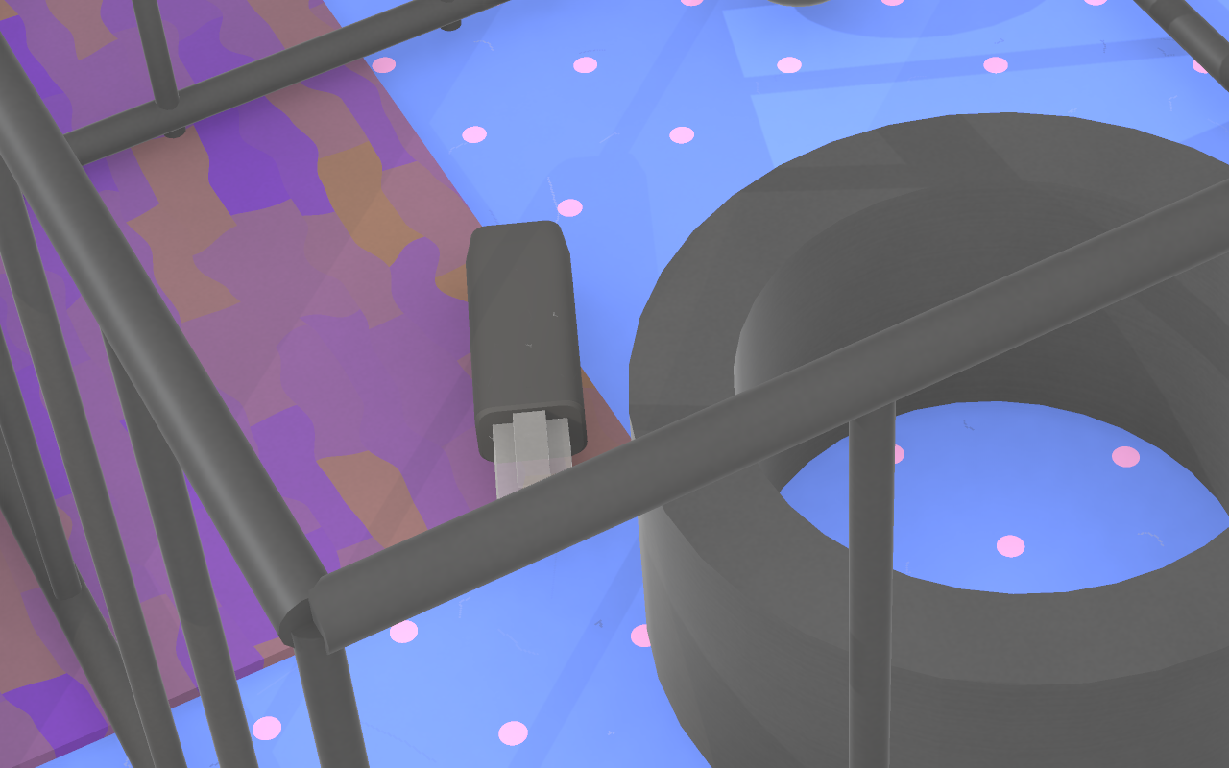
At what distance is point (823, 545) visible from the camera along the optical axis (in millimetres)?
383

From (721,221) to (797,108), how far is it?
0.307ft

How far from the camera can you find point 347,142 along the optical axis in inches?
20.11

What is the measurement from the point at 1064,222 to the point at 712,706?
8.9cm

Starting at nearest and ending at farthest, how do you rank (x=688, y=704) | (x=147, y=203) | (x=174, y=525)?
1. (x=174, y=525)
2. (x=688, y=704)
3. (x=147, y=203)

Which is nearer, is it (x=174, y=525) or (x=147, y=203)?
(x=174, y=525)

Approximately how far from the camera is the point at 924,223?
431 mm

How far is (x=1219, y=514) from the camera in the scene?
447 mm

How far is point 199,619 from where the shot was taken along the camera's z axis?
307mm

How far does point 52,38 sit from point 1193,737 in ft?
0.845

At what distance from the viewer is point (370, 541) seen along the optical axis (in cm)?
45.0

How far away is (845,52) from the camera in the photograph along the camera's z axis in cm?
52.2

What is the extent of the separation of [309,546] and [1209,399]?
22.1 cm

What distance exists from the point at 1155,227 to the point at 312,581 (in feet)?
0.269

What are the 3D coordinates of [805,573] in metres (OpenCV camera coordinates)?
(0.025, 0.024, 0.380)

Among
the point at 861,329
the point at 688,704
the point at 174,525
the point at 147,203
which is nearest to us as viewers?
the point at 174,525

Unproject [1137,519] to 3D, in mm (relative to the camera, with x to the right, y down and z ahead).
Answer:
(79, 21, 447)

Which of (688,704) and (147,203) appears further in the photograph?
(147,203)

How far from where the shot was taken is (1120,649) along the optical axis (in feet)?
1.211

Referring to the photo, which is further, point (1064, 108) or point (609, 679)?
point (1064, 108)

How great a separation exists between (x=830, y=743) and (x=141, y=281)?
15.1cm

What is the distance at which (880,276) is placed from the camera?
0.436 metres

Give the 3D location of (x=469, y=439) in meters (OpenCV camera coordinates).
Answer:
(-0.023, 0.009, 0.463)
